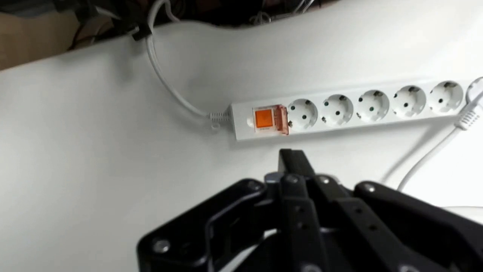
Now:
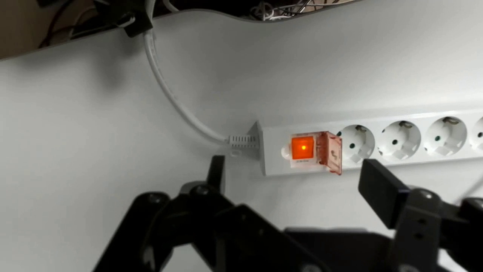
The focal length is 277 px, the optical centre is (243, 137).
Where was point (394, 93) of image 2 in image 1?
[338, 76]
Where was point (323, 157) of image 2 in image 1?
[279, 125]
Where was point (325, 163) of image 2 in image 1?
[281, 129]
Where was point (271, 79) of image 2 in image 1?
[241, 69]
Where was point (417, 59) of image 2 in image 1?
[353, 49]
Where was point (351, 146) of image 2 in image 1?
[304, 117]
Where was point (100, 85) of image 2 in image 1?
[115, 77]
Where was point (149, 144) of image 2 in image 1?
[152, 121]
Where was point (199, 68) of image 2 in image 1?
[187, 62]
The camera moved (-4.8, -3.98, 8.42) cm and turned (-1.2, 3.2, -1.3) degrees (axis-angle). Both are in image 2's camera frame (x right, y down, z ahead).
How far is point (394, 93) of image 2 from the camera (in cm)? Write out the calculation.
Match in image 1: (338, 76)
Lens distortion: small
Without the rotation = (338, 76) rotated by (1.2, -3.2, 1.3) degrees = (323, 73)
Parallax in x = 323 − 394 = -71 px
Pixels from centre = 323 − 243 = 80 px
Depth = (focal length × move right − pixels from centre × move ahead) ÷ parallax = (277 × (-4.8) − 80 × 8.42) ÷ (-71) = (-1329.6 − 673.6) ÷ (-71) = -2003.2 ÷ (-71) = 28.2 cm
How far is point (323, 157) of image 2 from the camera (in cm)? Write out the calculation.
Match in image 1: (279, 125)
Lens distortion: small
Without the rotation = (279, 125) rotated by (1.2, -3.2, 1.3) degrees = (264, 120)
Parallax in x = 264 − 323 = -59 px
Pixels from centre = 264 − 243 = 21 px
Depth = (focal length × move right − pixels from centre × move ahead) ÷ parallax = (277 × (-4.8) − 21 × 8.42) ÷ (-59) = (-1329.6 − 176.82) ÷ (-59) = -1506.42 ÷ (-59) = 25.5 cm
